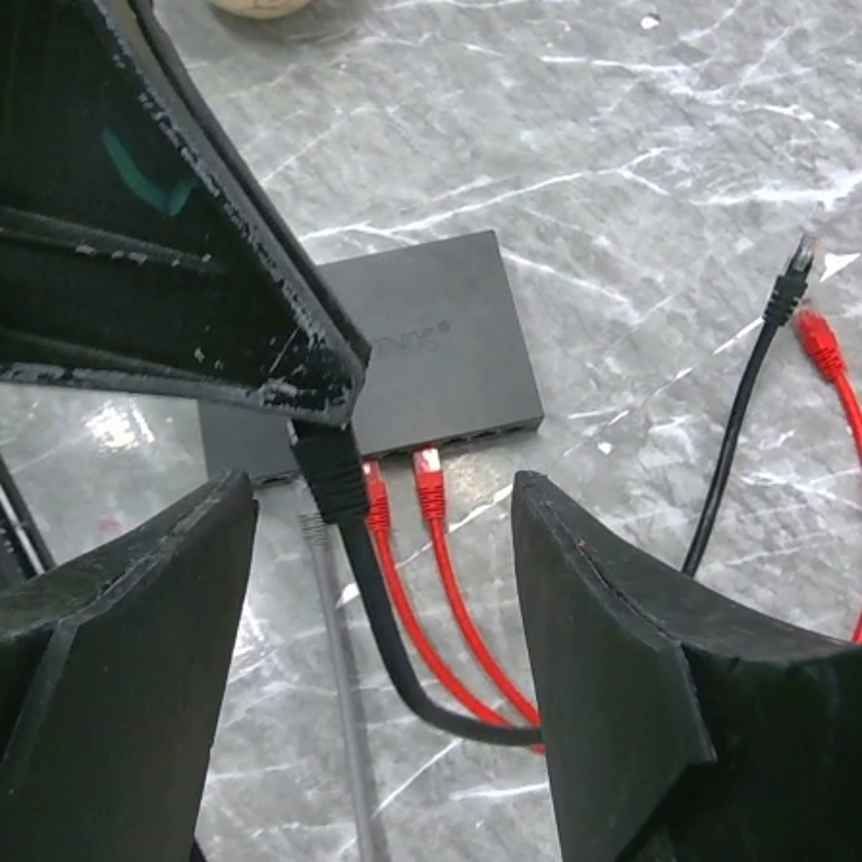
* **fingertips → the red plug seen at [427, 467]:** 20.6 centimeters
